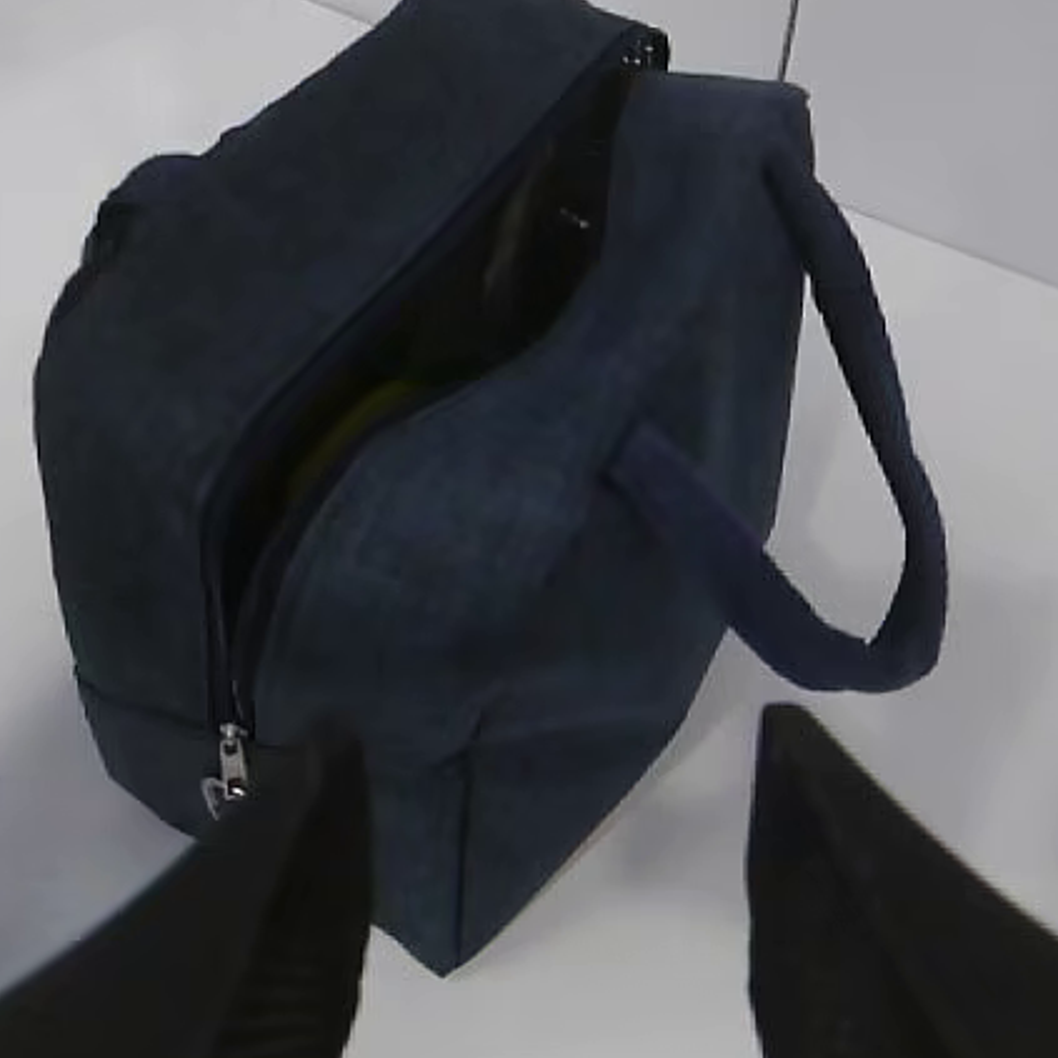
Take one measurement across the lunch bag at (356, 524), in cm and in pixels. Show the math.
Physical size: about 22.5 cm
Edge pixels: (81, 697), (844, 219)
Size in the image = sqrt((844 - 81)^2 + (697 - 219)^2) = 900 px
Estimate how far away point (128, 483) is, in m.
0.25
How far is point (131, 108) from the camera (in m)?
0.63
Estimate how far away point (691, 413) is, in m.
0.26
